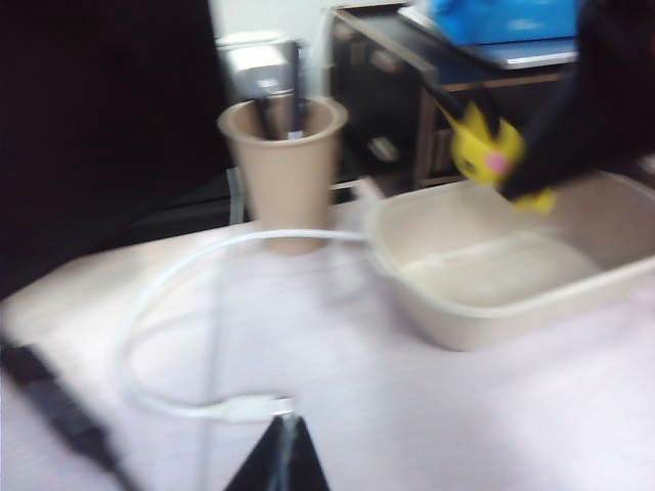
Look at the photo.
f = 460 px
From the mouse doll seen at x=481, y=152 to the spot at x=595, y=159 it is 0.047m.
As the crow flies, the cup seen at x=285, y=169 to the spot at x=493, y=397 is 0.171m.
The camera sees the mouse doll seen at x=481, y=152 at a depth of 0.212m.
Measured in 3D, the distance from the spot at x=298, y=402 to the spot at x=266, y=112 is 0.178m.
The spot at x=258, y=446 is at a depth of 0.086m.
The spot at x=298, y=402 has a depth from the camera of 0.234m.
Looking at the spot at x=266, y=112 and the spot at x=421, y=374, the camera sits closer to the spot at x=421, y=374.
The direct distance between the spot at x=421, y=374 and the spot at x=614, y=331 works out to 0.118m.
